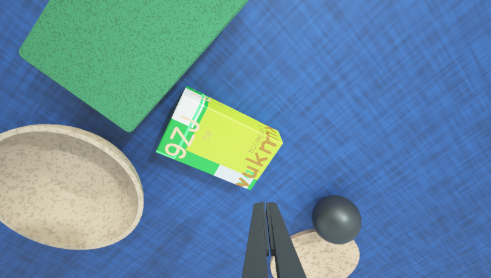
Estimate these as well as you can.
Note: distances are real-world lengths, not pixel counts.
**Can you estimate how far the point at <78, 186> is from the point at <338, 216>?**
Around 8.0 inches

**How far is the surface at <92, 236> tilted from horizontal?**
Around 67 degrees

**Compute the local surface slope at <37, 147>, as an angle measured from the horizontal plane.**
Around 46 degrees

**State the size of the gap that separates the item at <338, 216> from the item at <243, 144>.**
Around 2.4 inches

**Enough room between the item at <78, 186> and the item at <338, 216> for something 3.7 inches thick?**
Yes

